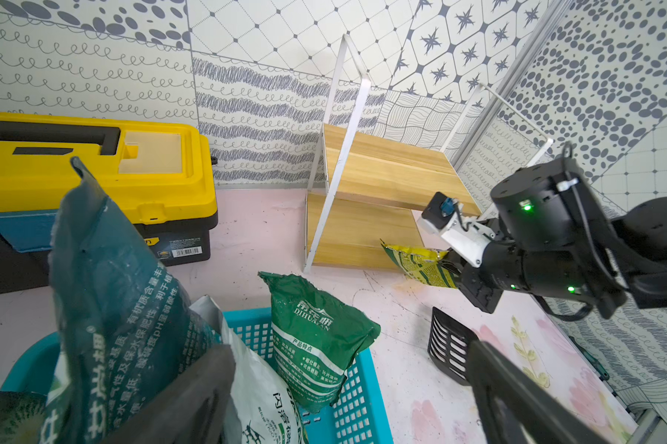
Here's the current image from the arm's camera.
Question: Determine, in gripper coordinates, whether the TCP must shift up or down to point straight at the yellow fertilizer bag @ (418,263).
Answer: down

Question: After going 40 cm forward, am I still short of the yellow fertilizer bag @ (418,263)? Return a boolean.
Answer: false

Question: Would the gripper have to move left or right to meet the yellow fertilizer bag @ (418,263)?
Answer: right

